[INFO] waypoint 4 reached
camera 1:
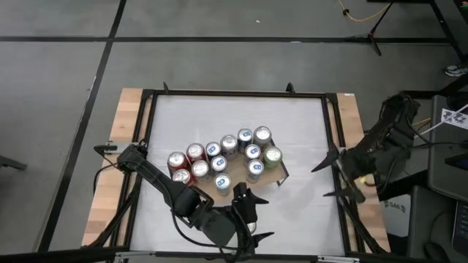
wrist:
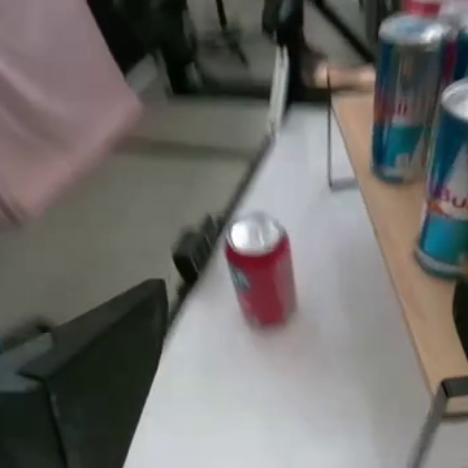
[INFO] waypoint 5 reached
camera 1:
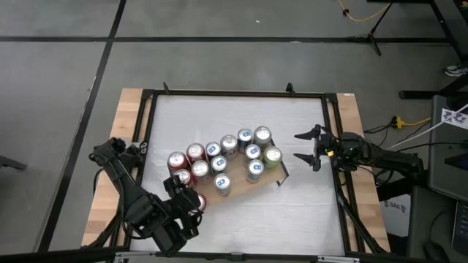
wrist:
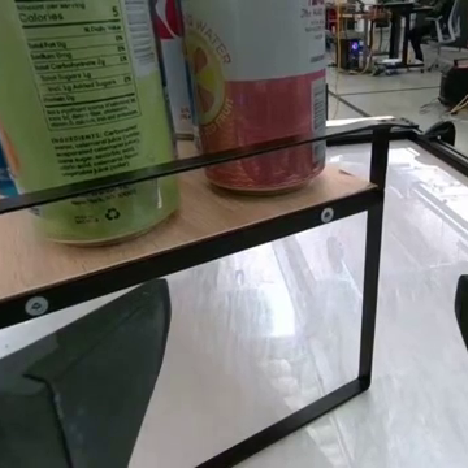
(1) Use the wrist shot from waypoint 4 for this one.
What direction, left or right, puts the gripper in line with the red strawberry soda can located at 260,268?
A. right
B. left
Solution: B.
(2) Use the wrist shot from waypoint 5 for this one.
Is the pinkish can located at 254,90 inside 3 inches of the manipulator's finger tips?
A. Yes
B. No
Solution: B.
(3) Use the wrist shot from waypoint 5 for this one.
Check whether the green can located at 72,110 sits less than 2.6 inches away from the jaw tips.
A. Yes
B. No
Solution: B.
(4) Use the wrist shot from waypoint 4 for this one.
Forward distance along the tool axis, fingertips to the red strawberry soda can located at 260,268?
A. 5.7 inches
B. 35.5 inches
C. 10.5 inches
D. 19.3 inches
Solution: C.
